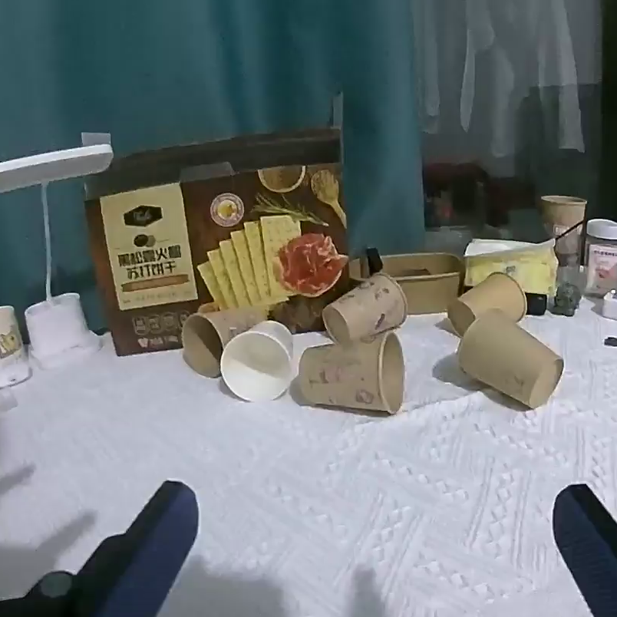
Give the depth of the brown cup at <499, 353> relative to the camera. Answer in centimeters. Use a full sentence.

The camera sees the brown cup at <499, 353> at a depth of 41.4 centimeters.

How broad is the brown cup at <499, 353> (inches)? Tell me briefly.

The brown cup at <499, 353> is roughly 2.4 inches across.

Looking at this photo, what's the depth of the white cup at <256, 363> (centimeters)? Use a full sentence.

The estimated depth of the white cup at <256, 363> from the camera is 45.9 centimeters.

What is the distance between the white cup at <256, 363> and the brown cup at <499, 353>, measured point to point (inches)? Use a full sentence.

The distance separating the white cup at <256, 363> and the brown cup at <499, 353> is roughly 9.2 inches.

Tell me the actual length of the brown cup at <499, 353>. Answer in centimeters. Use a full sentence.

Physically, the brown cup at <499, 353> is about 9.7 centimeters in length.

